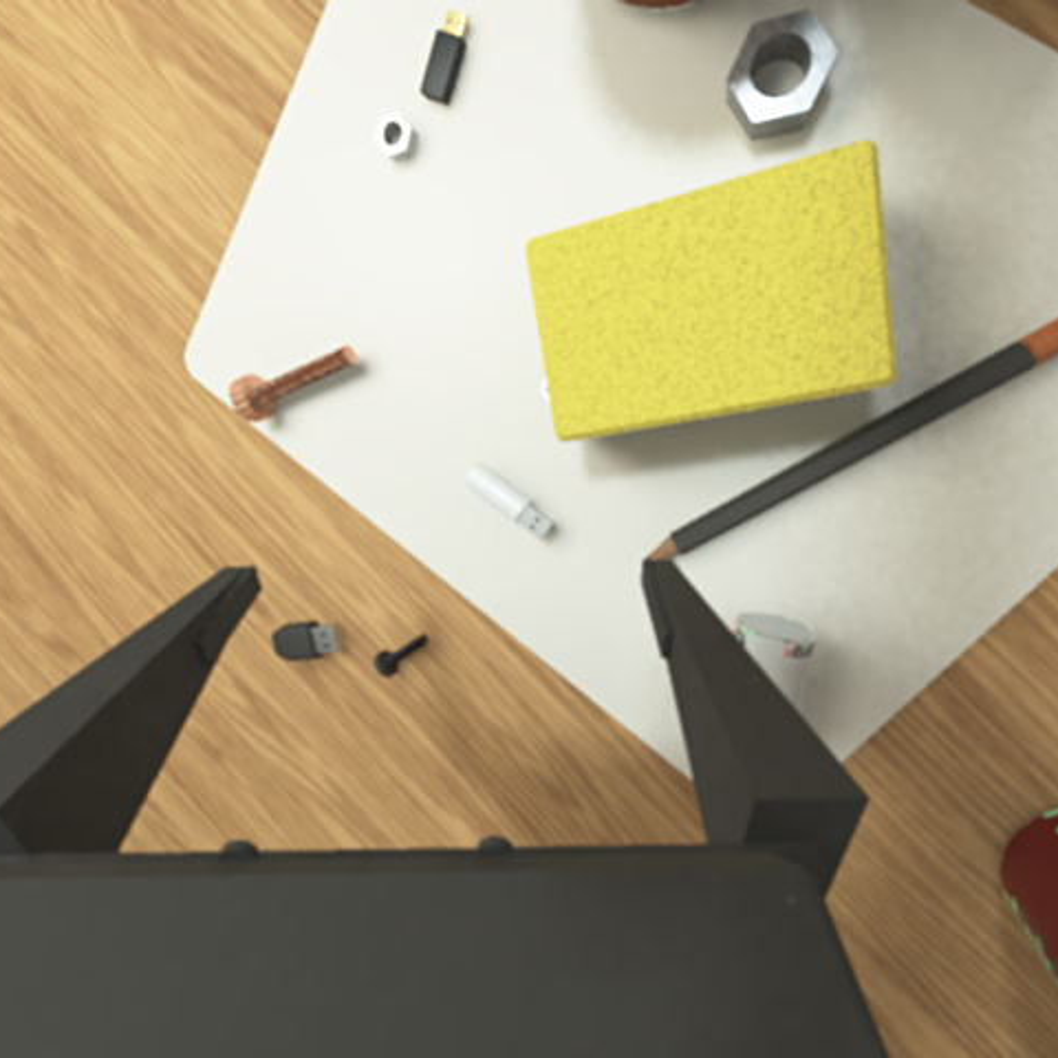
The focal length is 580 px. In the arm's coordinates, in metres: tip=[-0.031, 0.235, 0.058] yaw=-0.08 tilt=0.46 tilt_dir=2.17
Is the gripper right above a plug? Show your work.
Plug: at (508, 501)
Spot straight below the gripper: (528, 528)
Gap right in the picture ≈ -0.008 m
Gap up in the picture ≈ 0.010 m
Picture right, in the arm's axes = (cos(yaw), sin(yaw)) = (cos(-0.08), sin(-0.08)) = (0.997, -0.080)
Picture up, in the arm's axes = (-sin(yaw), cos(yaw)) = (0.080, 0.997)
Move = gap right × picture right + gap up × picture up = -0.008 × (0.997, -0.080) + 0.010 × (0.080, 0.997) = (-0.007, 0.011) m
Target = tip + move = (-0.031, 0.235) + (-0.007, 0.011) = (-0.038, 0.246) m
Length of the move = √((-0.007)² + 0.011²) = 0.013 m
Lined up (within 0.02 m)? 0.013 < 0.02, so yes
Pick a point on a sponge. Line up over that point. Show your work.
Sponge: at (719, 298)
Spot straight below the gripper: (528, 528)
Gap right in the picture ≈ 0.065 m
Gap up in the picture ≈ 0.072 m
Picture right, in the arm's axes = (cos(yaw), sin(yaw)) = (cos(-0.08), sin(-0.08)) = (0.997, -0.080)
Picture up, in the arm's axes = (-sin(yaw), cos(yaw)) = (0.080, 0.997)
Move = gap right × picture right + gap up × picture up = 0.065 × (0.997, -0.080) + 0.072 × (0.080, 0.997) = (0.071, 0.067) m
Target = tip + move = (-0.031, 0.235) + (0.071, 0.067) = (0.040, 0.302) m
Length of the move = √(0.071² + 0.067²) = 0.098 m
Lined up to begin with (within 0.02 m)? 0.098 ≥ 0.02, so no
